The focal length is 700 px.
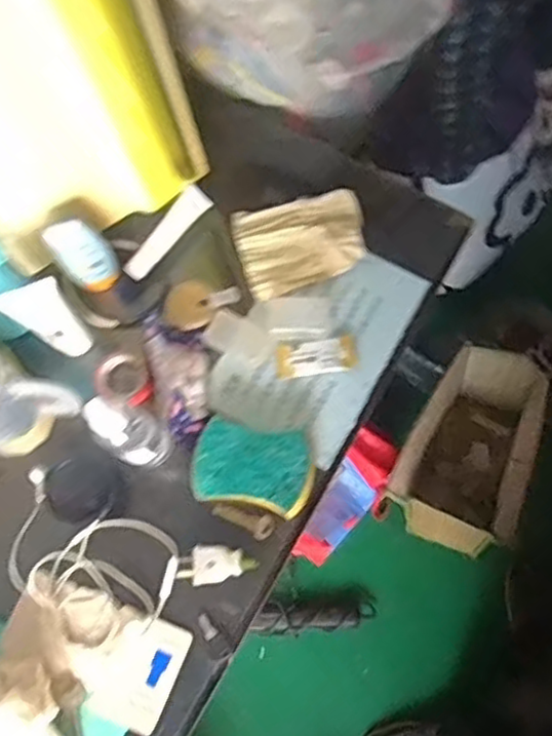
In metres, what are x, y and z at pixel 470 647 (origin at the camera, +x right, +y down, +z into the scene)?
(0.369, 0.532, 1.279)

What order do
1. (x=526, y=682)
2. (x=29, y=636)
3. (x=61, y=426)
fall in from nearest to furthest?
(x=29, y=636)
(x=61, y=426)
(x=526, y=682)

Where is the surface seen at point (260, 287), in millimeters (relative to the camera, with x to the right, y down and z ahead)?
(-14, -78, 702)

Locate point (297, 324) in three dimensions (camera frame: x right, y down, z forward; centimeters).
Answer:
(2.1, -4.0, 66.7)

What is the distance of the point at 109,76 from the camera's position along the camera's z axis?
547 millimetres

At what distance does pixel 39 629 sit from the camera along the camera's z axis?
0.61 meters

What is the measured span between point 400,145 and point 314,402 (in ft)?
2.52

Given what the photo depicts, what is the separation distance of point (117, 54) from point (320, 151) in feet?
1.06

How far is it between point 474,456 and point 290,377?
0.85 meters

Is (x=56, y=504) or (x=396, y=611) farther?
(x=396, y=611)

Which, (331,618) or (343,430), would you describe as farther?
(331,618)

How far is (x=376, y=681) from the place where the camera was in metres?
1.29

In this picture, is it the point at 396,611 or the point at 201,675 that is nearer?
the point at 201,675

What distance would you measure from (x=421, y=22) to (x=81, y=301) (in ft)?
1.34

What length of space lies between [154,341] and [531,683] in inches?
39.92

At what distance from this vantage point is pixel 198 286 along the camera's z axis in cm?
68.8

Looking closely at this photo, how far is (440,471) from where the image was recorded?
136.8 centimetres

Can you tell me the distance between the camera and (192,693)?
1.985 ft

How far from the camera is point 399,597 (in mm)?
1335

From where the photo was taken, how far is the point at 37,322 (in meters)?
0.62

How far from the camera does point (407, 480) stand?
1.17 meters

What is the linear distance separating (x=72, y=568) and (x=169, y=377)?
187mm

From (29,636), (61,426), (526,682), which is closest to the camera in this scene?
(29,636)
